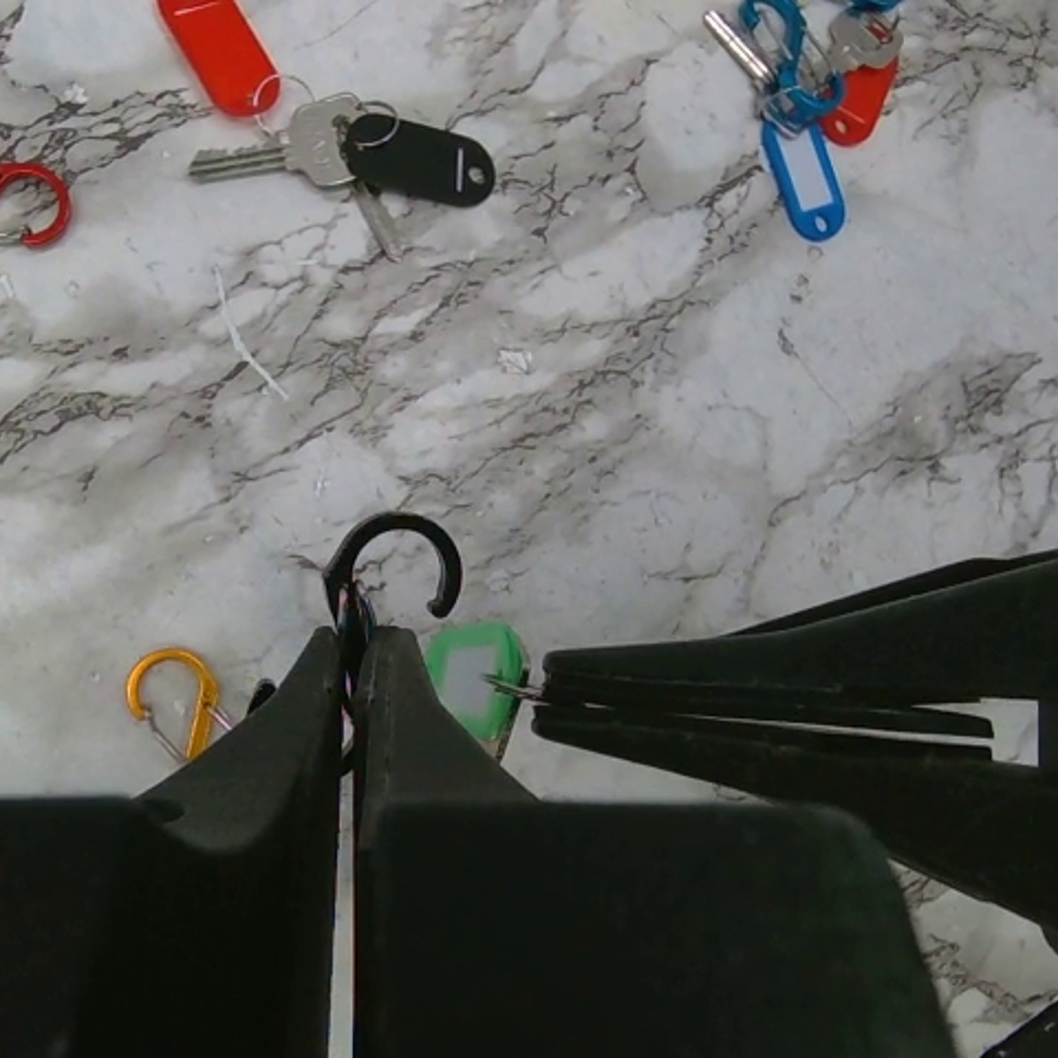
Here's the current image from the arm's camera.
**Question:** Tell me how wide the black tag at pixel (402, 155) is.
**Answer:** 2.2 cm

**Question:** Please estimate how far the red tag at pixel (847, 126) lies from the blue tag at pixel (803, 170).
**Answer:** 2.7 cm

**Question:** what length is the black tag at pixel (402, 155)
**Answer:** 4.8 cm

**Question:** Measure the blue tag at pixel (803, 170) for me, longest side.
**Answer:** 3.7 cm

